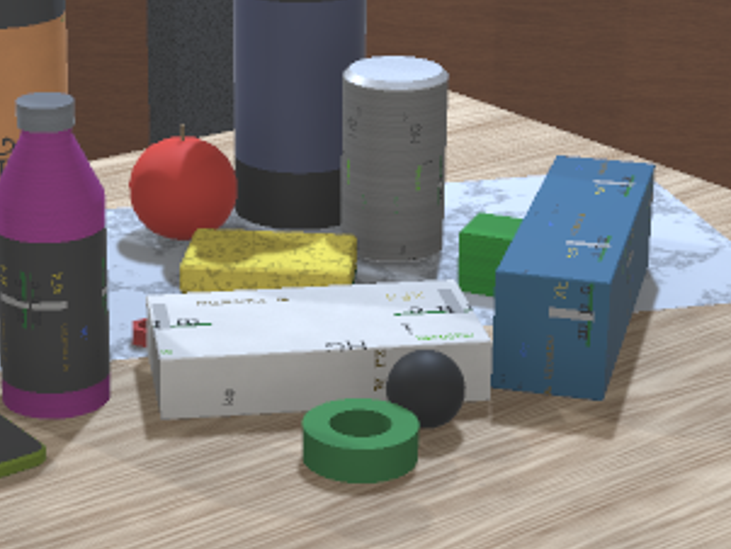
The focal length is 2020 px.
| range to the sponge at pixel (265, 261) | 121.8 cm |
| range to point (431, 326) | 110.3 cm |
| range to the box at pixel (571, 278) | 108.2 cm |
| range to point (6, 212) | 103.2 cm |
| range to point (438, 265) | 128.6 cm |
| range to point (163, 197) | 128.4 cm |
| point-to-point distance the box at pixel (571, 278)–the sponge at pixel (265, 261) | 21.8 cm |
